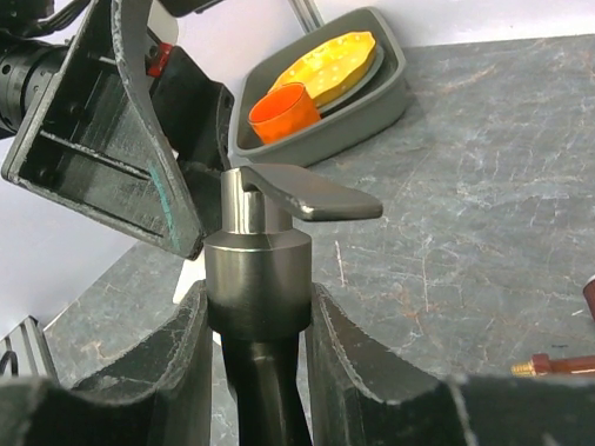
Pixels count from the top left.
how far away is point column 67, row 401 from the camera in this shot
1.3 inches
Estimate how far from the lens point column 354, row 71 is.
26.5 inches
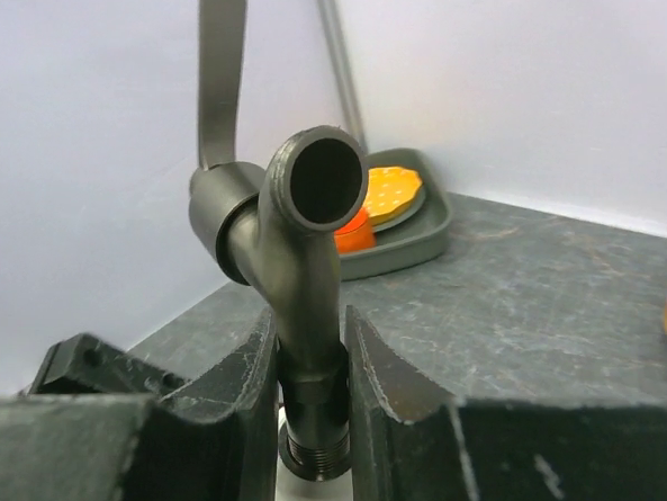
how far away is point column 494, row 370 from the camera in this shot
19.2 inches
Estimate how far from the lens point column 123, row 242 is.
27.8 inches
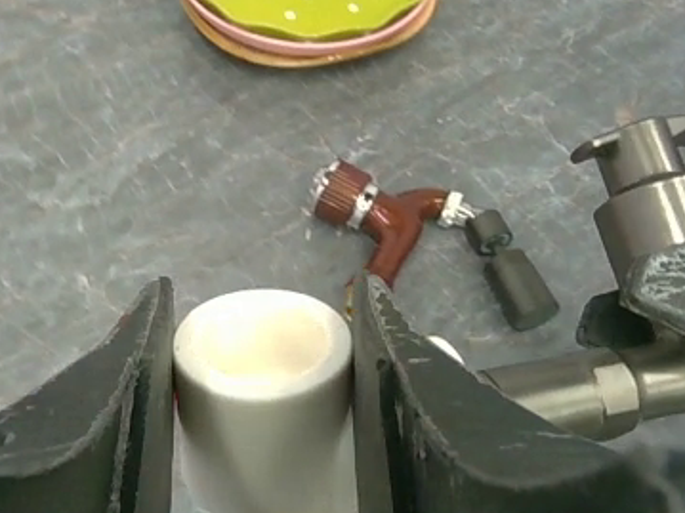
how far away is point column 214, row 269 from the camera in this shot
17.5 inches
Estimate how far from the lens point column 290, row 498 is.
5.3 inches
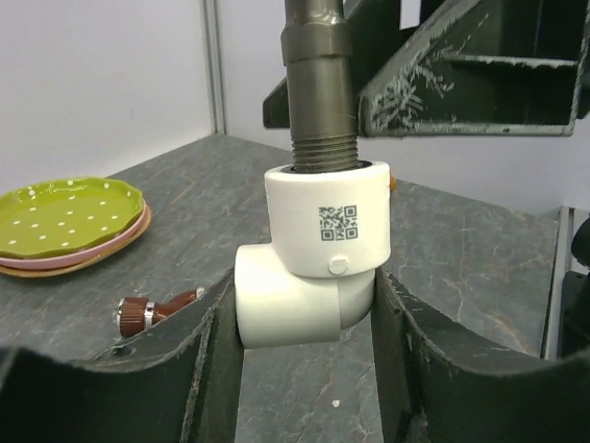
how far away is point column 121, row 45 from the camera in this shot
28.3 inches
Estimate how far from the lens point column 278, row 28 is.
31.2 inches
